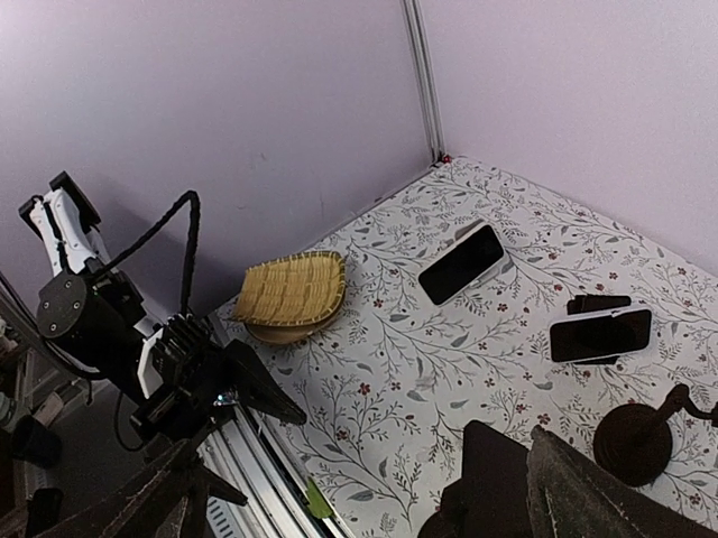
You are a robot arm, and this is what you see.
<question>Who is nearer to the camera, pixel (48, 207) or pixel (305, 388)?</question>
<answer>pixel (48, 207)</answer>
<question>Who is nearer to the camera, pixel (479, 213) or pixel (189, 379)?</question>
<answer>pixel (189, 379)</answer>
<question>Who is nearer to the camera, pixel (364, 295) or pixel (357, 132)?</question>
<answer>pixel (364, 295)</answer>
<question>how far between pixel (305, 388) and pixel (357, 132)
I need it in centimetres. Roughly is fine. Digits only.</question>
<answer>56</answer>
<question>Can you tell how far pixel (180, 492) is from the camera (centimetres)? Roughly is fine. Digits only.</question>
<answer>8</answer>
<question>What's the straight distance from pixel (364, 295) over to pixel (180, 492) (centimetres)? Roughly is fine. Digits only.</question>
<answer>59</answer>
